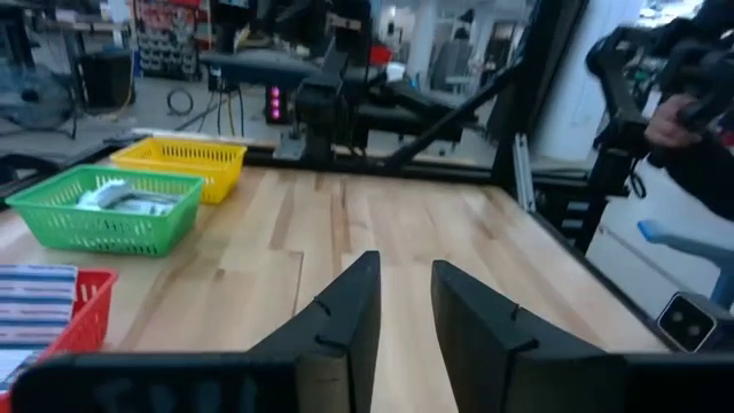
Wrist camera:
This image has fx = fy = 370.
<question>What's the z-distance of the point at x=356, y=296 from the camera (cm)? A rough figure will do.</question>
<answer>It's 8cm away.</answer>
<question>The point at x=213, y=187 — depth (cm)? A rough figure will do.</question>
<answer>51cm or so.</answer>
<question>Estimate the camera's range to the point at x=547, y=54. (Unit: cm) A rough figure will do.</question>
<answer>Approximately 64cm.</answer>
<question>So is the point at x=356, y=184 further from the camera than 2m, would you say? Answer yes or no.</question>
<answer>no</answer>
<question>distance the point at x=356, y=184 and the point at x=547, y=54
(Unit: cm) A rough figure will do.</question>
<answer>Around 40cm, point to point.</answer>
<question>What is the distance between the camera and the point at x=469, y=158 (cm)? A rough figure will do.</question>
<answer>Roughly 75cm from the viewpoint.</answer>
